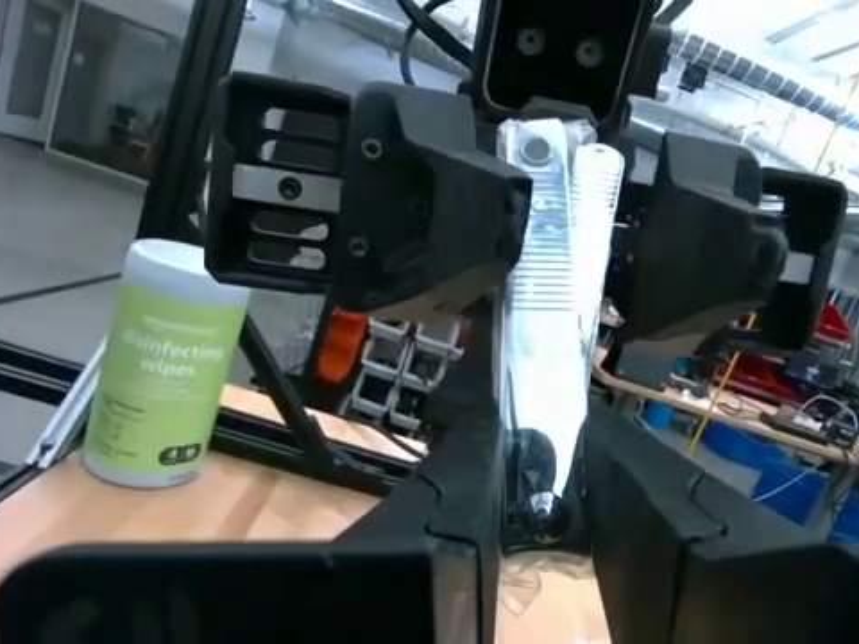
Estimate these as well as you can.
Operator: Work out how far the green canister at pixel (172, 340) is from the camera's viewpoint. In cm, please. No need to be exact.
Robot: 49 cm
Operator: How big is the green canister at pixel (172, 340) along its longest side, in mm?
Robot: 218 mm
